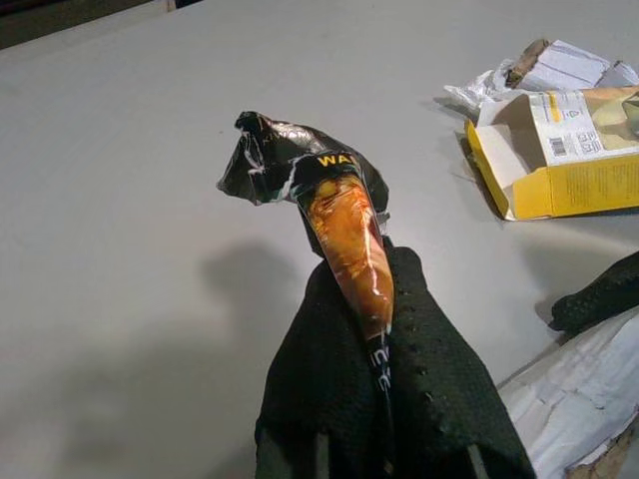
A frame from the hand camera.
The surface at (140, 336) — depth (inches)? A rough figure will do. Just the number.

7

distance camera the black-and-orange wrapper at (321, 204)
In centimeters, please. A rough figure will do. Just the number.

7

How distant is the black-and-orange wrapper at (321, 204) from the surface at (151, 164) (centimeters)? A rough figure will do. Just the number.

24

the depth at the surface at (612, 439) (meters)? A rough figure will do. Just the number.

0.16

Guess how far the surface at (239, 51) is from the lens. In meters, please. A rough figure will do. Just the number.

0.41

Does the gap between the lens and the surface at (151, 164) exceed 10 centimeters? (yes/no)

yes

